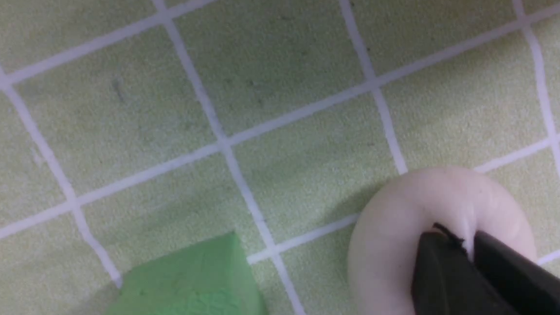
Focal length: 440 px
Could you tell me how far apart the green cube at (188, 288) and point (156, 3) really are, in centimetres? Number only. 7.8
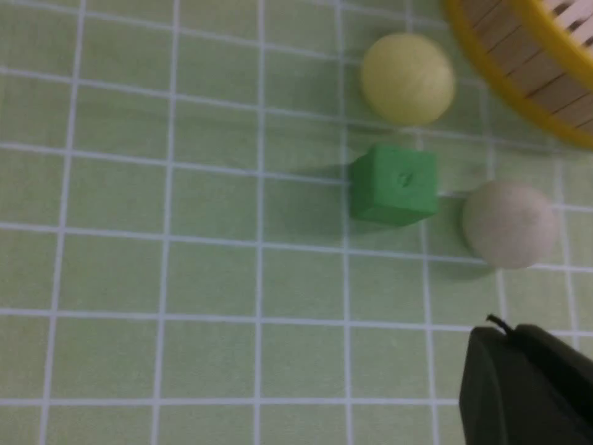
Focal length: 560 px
Could you tell me how far apart point (515, 165) and the off-white bun at (509, 223) really are, in centimetres? Number only. 5.8
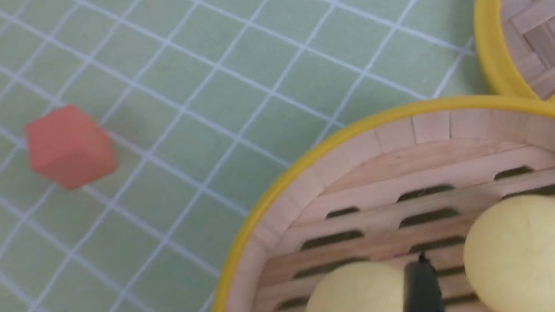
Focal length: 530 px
Could you tell me how far apart point (356, 115) and the red cube at (69, 147) really are, in centimetres? Number only. 17.7
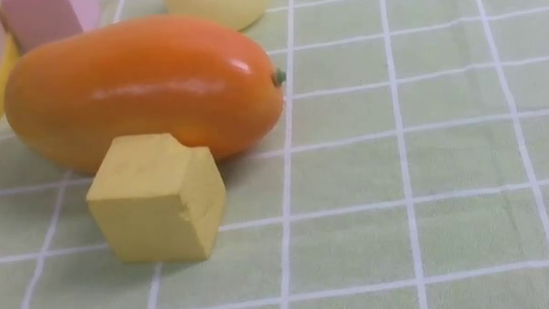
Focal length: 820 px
Could you tell me how far apart point (473, 33) and point (42, 262) really are, in centimetres? Number only. 20.2
